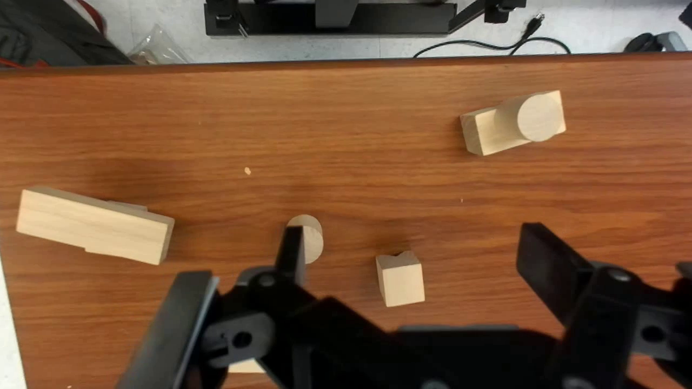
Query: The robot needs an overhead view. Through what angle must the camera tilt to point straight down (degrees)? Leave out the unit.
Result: 15
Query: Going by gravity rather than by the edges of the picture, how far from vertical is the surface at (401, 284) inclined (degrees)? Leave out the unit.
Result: 86
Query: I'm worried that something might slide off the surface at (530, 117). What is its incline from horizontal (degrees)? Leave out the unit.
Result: 9
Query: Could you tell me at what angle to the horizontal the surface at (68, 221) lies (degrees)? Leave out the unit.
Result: 4
